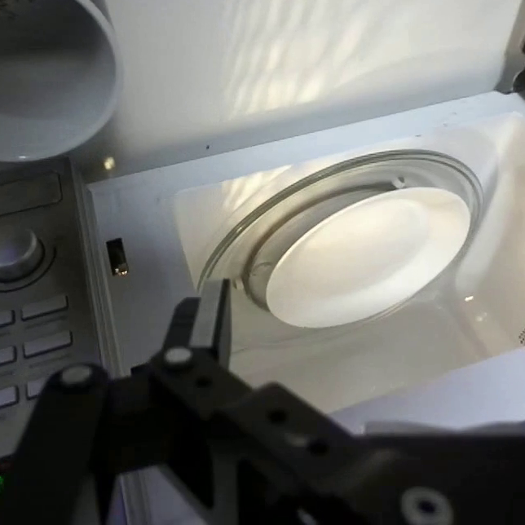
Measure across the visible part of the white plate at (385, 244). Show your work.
True span ~ 18.8 cm
Edge pixels: (268, 307), (468, 207)
Apparent span = sqrt((468 - 268)**2 + (307 - 207)**2) = 224 px
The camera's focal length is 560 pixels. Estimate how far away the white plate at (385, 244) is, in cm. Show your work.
Depth = focal length * true span / apparent span = 560 * 18.8 / 224 = 47.0 cm
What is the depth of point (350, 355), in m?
0.608
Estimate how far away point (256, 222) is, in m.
0.417
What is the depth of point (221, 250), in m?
0.422
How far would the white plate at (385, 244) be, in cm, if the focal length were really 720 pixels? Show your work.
Depth = focal length * true span / apparent span = 720 * 18.8 / 224 = 60.4 cm
